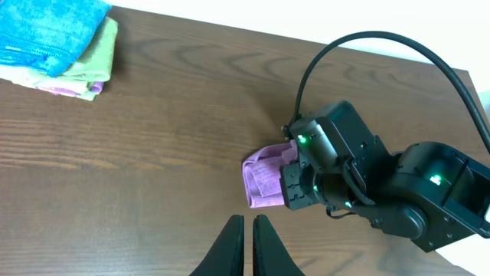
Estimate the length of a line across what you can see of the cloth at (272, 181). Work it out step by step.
Actual size: about 11.9 cm
Edges: (267, 147), (276, 205)
Size in pixels = sqrt((276 - 267)^2 + (205 - 147)^2) = 59 px
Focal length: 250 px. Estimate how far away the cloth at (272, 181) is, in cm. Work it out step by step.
Depth = focal length * actual size / size in pixels = 250 * 11.9 / 59 = 50.4 cm
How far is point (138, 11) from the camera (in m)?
0.545
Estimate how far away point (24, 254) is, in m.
0.356
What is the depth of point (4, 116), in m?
0.402
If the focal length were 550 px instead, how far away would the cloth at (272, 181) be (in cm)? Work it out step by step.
Depth = focal length * actual size / size in pixels = 550 * 11.9 / 59 = 110.9 cm
